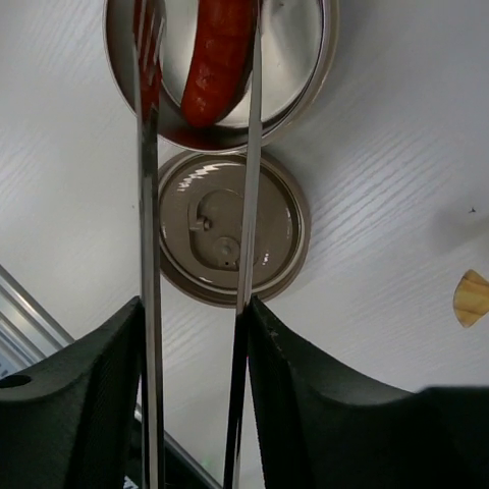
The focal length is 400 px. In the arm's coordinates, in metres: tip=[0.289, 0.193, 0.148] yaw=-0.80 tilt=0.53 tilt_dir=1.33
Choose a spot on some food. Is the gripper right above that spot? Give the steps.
Food: pixel (225, 20)
Spot straight below the gripper: (251, 205)
Gap right in the picture ~ -0.016 m
Gap up in the picture ~ 0.101 m
Picture right, in the arm's axes = (cos(yaw), sin(yaw)) = (cos(-0.80), sin(-0.80)) = (0.697, -0.717)
Picture up, in the arm's axes = (-sin(yaw), cos(yaw)) = (0.717, 0.697)
Move = gap right * picture right + gap up * picture up = -0.016 * (0.697, -0.717) + 0.101 * (0.717, 0.697) = (0.061, 0.082) m
New position = tip + move = (0.289, 0.193) + (0.061, 0.082) = (0.350, 0.275) m
Distance to move = sqrt(0.061**2 + 0.082**2) = 0.102 m
Lined up (within 0.02 m)? 0.102 >= 0.02, so no
